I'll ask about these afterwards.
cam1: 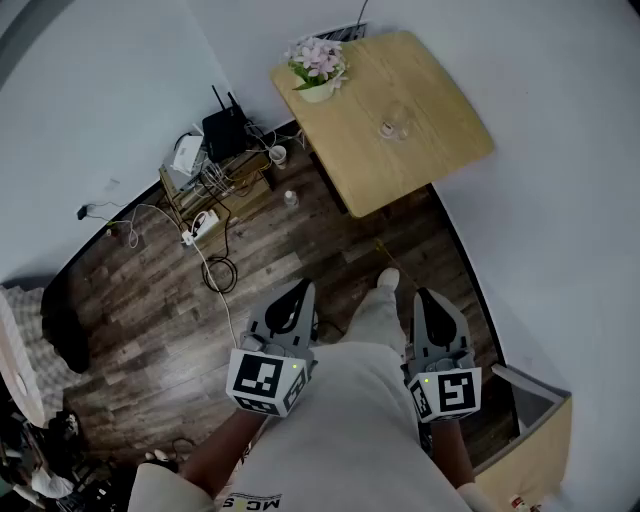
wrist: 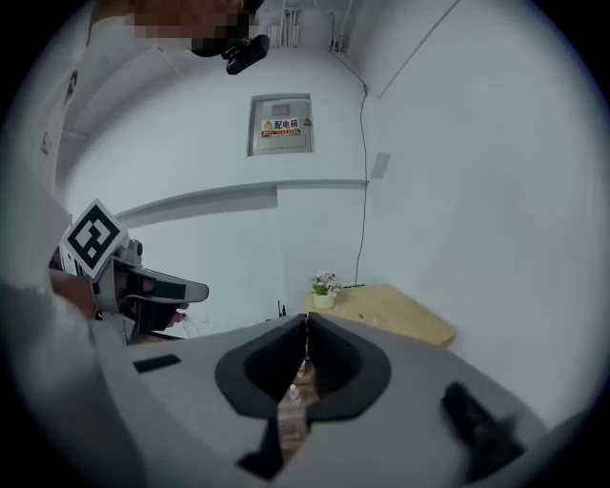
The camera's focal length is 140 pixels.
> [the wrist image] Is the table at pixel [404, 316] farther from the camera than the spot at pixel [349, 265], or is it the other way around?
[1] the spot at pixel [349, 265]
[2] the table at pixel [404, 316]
[1]
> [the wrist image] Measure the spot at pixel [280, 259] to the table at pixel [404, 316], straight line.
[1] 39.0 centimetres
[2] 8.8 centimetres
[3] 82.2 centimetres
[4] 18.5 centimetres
[3]
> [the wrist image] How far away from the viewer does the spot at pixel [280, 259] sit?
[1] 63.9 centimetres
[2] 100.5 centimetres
[2]
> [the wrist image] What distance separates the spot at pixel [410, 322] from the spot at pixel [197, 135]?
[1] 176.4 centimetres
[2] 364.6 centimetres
[1]
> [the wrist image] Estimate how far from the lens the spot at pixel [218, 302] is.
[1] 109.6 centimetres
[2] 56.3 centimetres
[1]
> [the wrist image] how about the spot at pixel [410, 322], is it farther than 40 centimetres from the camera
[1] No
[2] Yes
[2]
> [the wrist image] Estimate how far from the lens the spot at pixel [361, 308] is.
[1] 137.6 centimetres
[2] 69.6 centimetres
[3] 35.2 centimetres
[2]
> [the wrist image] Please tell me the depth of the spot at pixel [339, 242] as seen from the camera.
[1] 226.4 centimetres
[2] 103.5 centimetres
[2]
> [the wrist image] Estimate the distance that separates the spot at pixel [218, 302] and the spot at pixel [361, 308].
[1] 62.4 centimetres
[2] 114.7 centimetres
[2]
